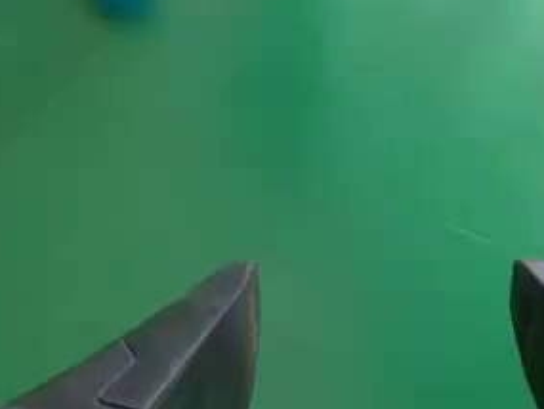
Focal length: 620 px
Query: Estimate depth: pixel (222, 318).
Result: Roughly 8 cm.
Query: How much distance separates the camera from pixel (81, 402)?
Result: Roughly 6 cm.
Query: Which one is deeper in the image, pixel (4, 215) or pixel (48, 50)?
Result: Pixel (48, 50).
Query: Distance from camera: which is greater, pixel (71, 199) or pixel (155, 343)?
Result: Pixel (71, 199).
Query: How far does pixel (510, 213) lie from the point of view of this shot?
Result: Roughly 30 cm.
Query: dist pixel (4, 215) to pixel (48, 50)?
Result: Roughly 11 cm.
